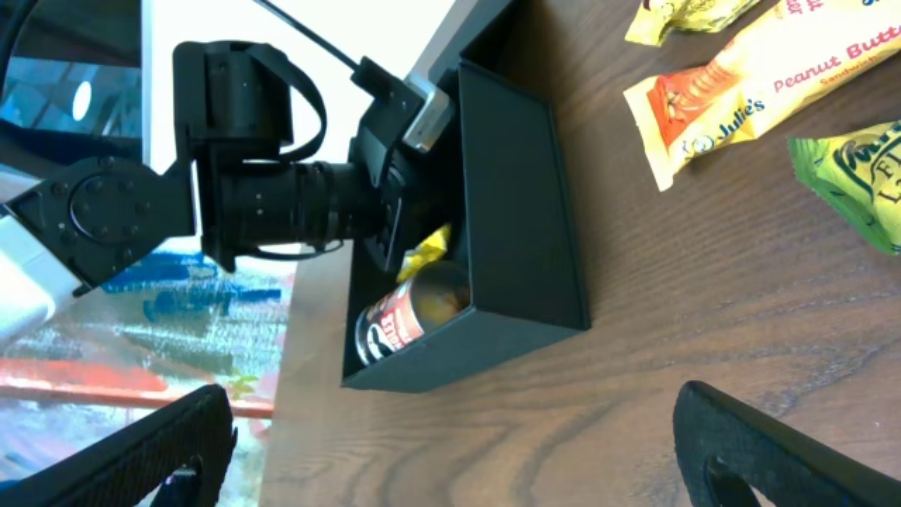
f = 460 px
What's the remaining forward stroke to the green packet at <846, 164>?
~7.0 cm.
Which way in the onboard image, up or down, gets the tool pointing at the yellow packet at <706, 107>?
Up.
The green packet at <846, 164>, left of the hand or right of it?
Right.
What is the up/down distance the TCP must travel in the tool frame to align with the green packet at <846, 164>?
3.7 cm up.
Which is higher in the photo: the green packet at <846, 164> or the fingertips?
The green packet at <846, 164>.
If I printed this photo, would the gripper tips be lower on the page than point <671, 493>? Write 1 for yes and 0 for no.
0.
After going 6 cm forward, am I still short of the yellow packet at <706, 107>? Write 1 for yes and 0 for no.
1
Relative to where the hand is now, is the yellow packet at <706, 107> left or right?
Right.
